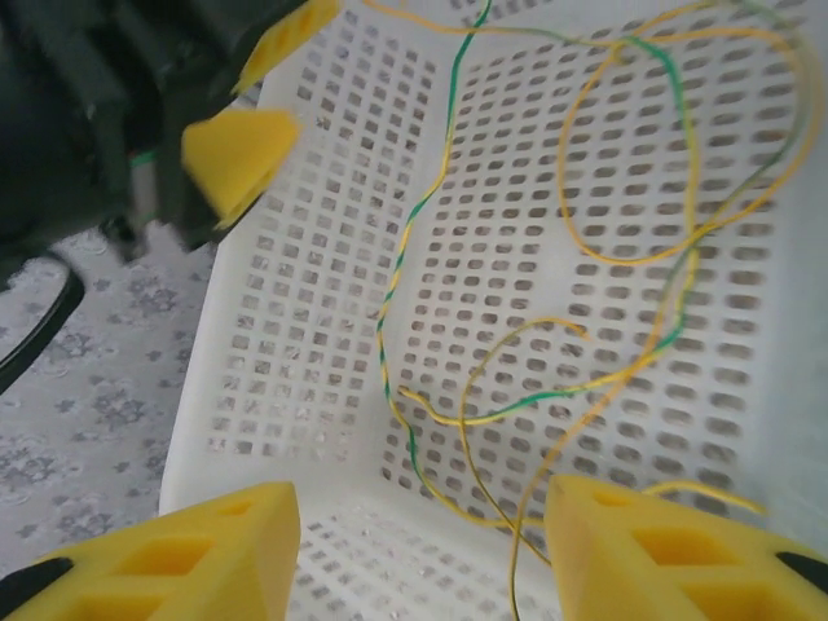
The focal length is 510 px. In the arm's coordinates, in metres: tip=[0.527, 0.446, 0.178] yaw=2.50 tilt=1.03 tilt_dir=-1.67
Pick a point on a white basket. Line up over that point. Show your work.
White basket: pixel (282, 401)
Going straight down, the gripper lands at: (659, 502)
Gap right in the picture ≈ -0.162 m
Gap up in the picture ≈ 0.054 m
Picture right, in the arm's axes = (cos(yaw), sin(yaw)) = (cos(2.50), sin(2.50)) = (-0.801, 0.598)
Picture up, in the arm's axes = (-sin(yaw), cos(yaw)) = (-0.598, -0.801)
Move = gap right · picture right + gap up · picture up = -0.162 · (-0.801, 0.598) + 0.054 · (-0.598, -0.801) = (0.097, -0.140) m
New position = tip + move = (0.527, 0.446) + (0.097, -0.140) = (0.624, 0.306) m
Length of the move = √(0.097² + (-0.140)²) = 0.170 m
Lined up to begin with (within 0.02 m)? 0.170 ≥ 0.02, so no
